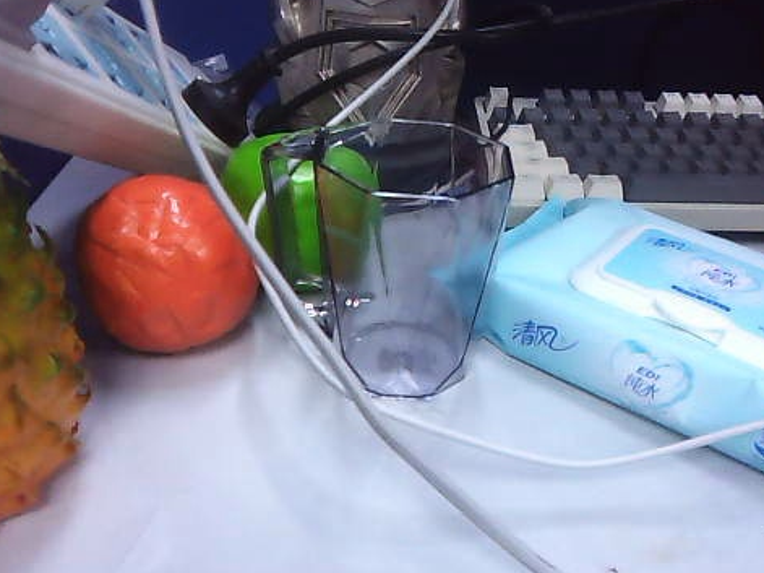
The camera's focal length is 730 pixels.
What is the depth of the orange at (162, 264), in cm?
30.7
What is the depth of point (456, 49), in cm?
46.6
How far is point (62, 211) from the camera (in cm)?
44.5
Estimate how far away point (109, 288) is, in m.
0.309
